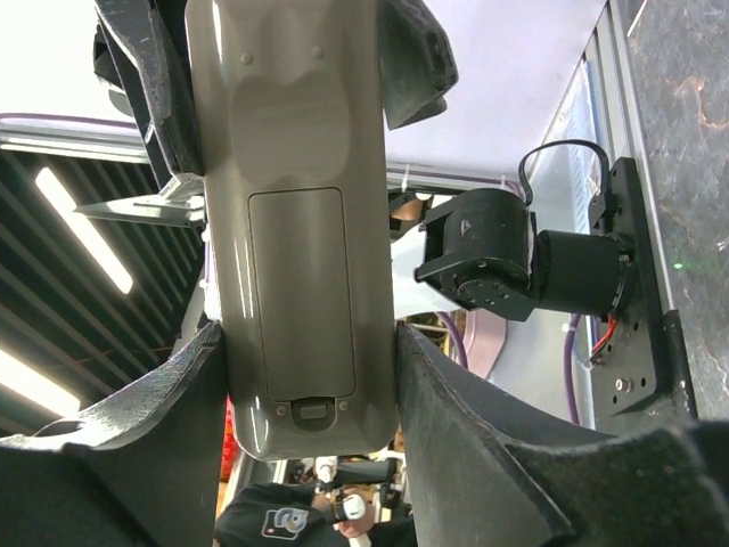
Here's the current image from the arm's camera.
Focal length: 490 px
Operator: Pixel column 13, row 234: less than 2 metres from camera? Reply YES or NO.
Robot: NO
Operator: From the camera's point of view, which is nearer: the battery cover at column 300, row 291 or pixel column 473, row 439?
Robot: pixel column 473, row 439
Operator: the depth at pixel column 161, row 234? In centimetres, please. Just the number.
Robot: 398.9
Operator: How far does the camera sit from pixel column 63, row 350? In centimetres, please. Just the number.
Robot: 340.6
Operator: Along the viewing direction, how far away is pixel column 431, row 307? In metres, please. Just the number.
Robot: 0.408
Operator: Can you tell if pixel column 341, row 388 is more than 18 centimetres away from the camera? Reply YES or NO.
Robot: NO
